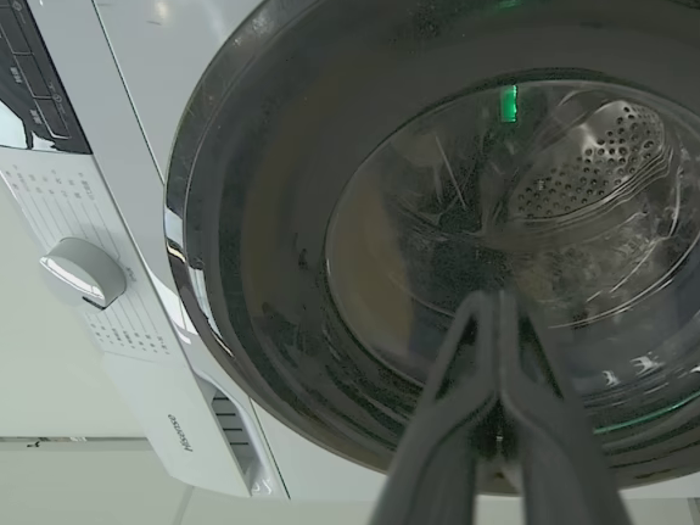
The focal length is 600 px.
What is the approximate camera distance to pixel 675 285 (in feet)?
1.42

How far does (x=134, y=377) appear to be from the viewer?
0.60 metres

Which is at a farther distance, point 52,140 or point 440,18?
point 52,140

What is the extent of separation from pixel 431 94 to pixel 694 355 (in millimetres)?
307

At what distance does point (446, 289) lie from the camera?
0.47 metres

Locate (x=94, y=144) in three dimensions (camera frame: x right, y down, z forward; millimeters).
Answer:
(-167, -79, 450)

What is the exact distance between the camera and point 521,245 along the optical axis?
1.469 feet

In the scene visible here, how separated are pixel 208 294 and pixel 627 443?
1.162ft

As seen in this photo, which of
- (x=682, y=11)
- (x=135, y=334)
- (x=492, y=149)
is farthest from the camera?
(x=135, y=334)

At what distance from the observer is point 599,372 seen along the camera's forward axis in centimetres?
49.0

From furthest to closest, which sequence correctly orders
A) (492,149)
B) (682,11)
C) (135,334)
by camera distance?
1. (135,334)
2. (492,149)
3. (682,11)

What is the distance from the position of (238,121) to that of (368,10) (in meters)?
0.10

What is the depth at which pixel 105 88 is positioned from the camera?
16.45 inches

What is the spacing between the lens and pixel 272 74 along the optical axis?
327mm

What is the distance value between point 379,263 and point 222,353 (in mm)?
133

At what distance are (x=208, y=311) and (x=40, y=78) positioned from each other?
0.18 m

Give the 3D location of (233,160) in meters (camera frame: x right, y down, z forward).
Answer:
(-0.063, -0.058, 0.363)

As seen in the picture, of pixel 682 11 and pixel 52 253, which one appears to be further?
pixel 52 253

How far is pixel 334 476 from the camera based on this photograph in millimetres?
616

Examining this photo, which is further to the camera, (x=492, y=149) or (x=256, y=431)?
(x=256, y=431)

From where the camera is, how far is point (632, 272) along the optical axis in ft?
1.47

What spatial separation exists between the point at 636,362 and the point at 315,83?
1.140 ft

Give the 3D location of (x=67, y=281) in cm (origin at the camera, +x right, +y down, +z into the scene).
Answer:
(-20.7, 1.5, 50.6)
